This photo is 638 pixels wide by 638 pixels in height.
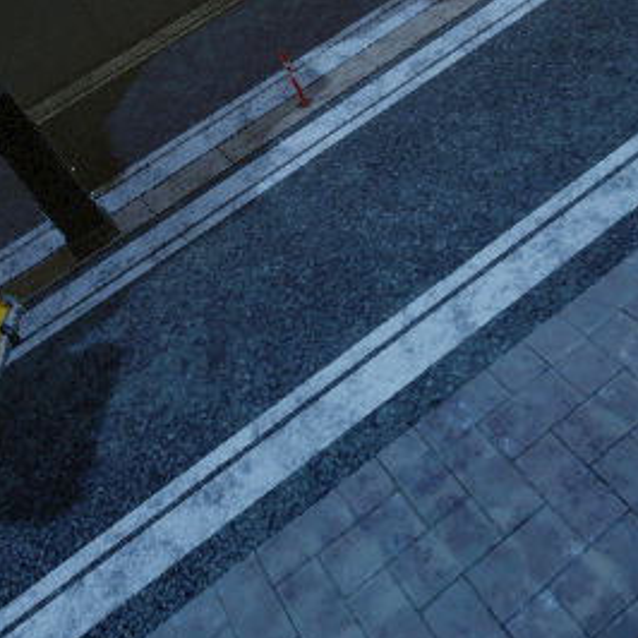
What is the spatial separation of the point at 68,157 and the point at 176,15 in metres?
3.88

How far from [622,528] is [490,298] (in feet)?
7.60

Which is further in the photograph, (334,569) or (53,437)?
(53,437)

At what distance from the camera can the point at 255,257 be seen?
8.97m

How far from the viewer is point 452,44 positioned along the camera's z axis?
10163mm

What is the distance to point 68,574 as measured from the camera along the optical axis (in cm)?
740

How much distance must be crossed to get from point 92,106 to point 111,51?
175cm

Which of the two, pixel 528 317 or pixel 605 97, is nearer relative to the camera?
pixel 528 317

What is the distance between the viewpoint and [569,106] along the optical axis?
28.5ft

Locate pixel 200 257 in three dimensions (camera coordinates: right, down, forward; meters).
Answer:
(-1.43, -0.80, 9.29)

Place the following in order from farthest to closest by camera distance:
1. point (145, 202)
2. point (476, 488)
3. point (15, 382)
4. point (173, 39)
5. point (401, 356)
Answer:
1. point (173, 39)
2. point (145, 202)
3. point (15, 382)
4. point (401, 356)
5. point (476, 488)

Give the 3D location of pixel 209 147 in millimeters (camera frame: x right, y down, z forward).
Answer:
(-1554, -2484, 10669)

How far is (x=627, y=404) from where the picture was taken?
6.52 metres

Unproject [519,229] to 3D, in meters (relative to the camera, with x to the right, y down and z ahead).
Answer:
(2.06, -0.97, 7.91)

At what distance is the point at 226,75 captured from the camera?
11.7 m

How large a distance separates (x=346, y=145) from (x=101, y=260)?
11.5 ft

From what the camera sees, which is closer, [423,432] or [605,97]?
[423,432]

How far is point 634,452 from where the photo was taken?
6.30m

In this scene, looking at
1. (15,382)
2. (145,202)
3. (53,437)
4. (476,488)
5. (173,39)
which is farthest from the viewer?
(173,39)

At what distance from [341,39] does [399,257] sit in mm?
4690

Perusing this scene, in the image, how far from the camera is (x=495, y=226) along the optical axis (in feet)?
26.3

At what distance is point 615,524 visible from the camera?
6066mm

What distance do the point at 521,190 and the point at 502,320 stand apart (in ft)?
5.47
